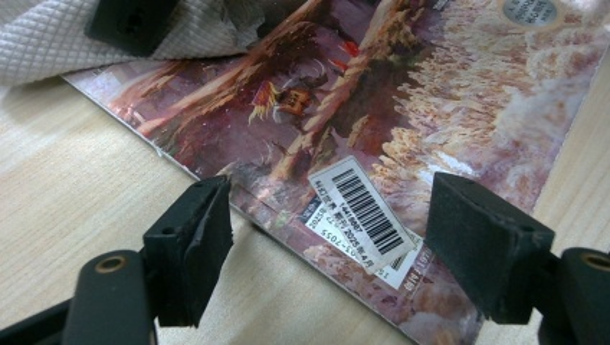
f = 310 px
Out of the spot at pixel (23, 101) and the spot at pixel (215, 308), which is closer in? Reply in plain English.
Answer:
Of the spot at pixel (215, 308) and the spot at pixel (23, 101), the one nearer the lens is the spot at pixel (215, 308).
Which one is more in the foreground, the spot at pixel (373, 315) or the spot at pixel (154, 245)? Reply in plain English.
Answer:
Between the spot at pixel (373, 315) and the spot at pixel (154, 245), the one more in the foreground is the spot at pixel (154, 245).
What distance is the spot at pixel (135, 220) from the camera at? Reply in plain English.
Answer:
The spot at pixel (135, 220) appears at a camera distance of 11.6 centimetres.
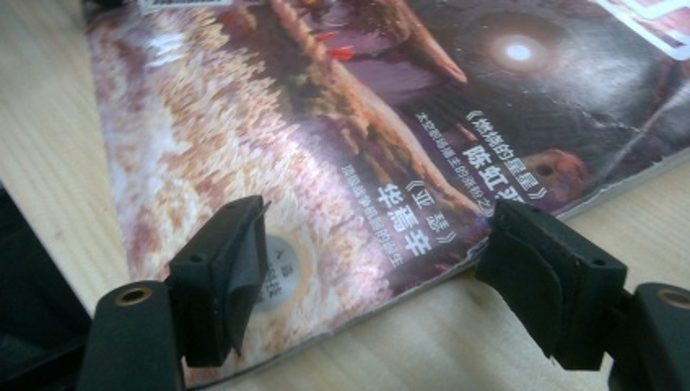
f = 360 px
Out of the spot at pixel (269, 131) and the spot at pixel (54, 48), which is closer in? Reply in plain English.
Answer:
Of the spot at pixel (54, 48) and the spot at pixel (269, 131), the one nearer the lens is the spot at pixel (269, 131).
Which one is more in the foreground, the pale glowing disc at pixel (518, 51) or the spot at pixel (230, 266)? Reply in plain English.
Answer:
Between the pale glowing disc at pixel (518, 51) and the spot at pixel (230, 266), the one more in the foreground is the spot at pixel (230, 266).
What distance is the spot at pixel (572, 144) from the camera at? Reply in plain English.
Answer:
The spot at pixel (572, 144) appears at a camera distance of 11.5 centimetres.
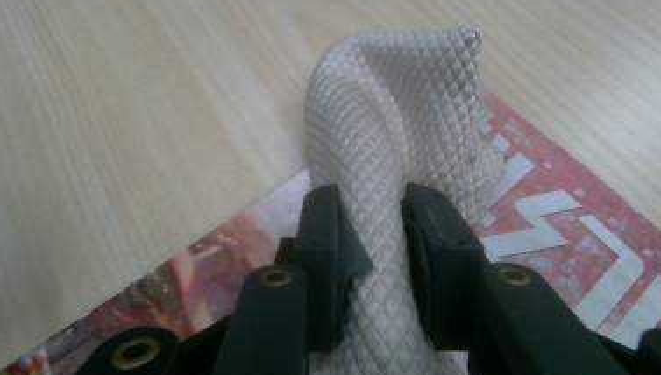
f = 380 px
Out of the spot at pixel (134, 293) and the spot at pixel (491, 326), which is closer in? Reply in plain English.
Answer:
Of the spot at pixel (491, 326) and the spot at pixel (134, 293), the one nearer the lens is the spot at pixel (491, 326).
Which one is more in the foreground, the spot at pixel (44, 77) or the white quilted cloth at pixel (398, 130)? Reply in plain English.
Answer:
Between the spot at pixel (44, 77) and the white quilted cloth at pixel (398, 130), the one more in the foreground is the white quilted cloth at pixel (398, 130).
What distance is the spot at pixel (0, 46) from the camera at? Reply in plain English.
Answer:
The spot at pixel (0, 46) appears at a camera distance of 15.1 centimetres.
